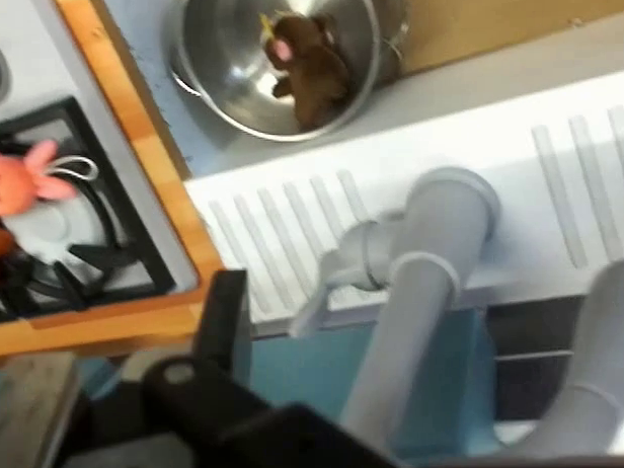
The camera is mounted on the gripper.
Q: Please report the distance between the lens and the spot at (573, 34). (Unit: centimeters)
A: Approximately 41.2 cm.
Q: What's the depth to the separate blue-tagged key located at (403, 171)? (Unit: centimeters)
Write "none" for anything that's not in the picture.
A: none
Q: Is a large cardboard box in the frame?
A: No.
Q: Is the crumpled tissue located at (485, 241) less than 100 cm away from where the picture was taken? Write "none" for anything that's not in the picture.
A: none
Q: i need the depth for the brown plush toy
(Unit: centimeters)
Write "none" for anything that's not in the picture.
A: Approximately 44.3 cm.
